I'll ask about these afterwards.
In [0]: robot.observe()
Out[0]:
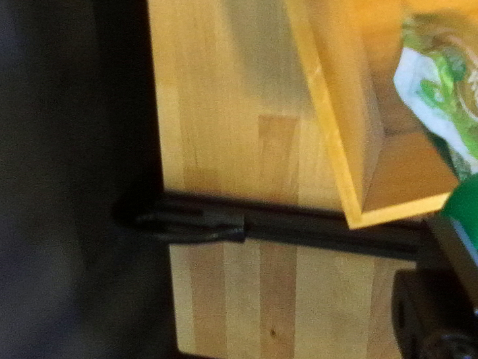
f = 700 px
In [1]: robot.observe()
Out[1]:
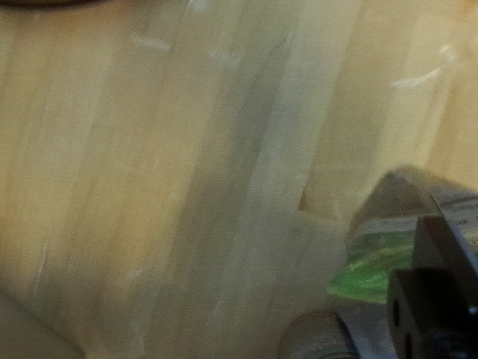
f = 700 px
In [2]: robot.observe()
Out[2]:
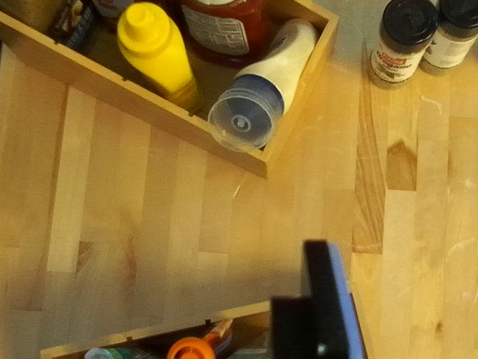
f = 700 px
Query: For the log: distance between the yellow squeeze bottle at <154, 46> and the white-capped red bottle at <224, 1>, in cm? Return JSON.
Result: {"value_cm": 6.2}
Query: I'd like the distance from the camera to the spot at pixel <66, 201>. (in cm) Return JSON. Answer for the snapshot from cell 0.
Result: {"value_cm": 64.8}
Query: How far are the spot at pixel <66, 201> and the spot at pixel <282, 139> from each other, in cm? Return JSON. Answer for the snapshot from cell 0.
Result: {"value_cm": 26.6}
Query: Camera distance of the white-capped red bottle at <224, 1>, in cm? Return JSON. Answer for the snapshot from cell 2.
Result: {"value_cm": 53.3}
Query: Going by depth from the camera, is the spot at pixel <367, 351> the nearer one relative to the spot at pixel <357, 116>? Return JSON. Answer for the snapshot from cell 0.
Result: {"value": false}
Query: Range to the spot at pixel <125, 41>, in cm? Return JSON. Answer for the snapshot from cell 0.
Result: {"value_cm": 71.7}
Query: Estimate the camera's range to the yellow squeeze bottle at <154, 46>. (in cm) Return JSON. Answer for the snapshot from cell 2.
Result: {"value_cm": 53.0}
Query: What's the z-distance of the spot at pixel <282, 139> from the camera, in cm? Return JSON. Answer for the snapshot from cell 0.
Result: {"value_cm": 46.8}
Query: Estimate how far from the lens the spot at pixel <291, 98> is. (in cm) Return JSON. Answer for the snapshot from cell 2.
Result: {"value_cm": 58.0}
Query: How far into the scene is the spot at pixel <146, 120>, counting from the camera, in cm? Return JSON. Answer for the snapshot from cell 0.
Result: {"value_cm": 77.8}
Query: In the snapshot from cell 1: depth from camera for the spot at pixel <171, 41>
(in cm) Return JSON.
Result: {"value_cm": 34.9}
